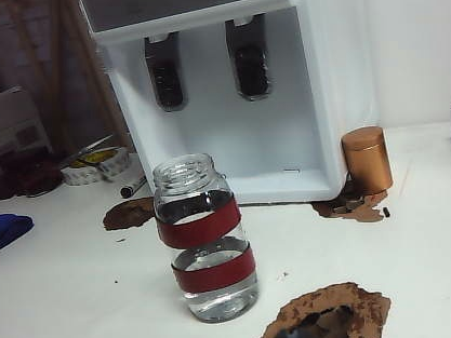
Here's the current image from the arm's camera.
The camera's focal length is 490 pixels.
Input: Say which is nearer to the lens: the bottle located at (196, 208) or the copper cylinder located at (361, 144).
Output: It's the bottle.
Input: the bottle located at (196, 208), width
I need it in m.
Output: It measures about 0.056 meters.
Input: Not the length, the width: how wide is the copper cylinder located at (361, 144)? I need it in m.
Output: My estimate is 0.045 meters.
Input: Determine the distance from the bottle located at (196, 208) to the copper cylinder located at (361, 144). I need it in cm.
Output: The distance is about 23.7 centimeters.
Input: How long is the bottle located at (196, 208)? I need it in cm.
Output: Estimated 13.5 centimeters.
